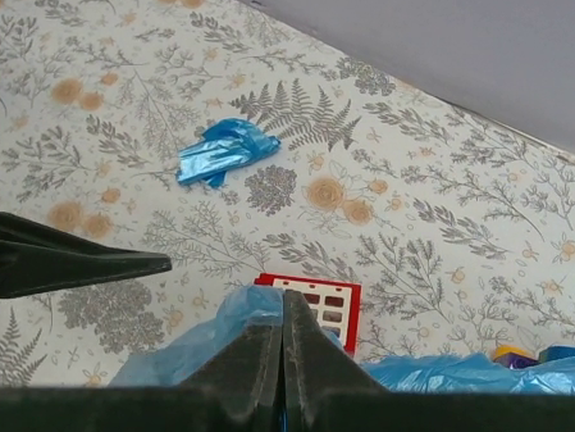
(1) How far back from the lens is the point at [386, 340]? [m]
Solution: That's 0.470m.
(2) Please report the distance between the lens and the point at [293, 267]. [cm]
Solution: 51.1cm from the camera.
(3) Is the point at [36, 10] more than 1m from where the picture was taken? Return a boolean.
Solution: false
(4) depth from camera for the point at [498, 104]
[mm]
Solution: Approximately 574mm.
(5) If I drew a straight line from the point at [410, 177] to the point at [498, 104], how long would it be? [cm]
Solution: Close to 13.8cm.
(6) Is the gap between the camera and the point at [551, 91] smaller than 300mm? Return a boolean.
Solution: false
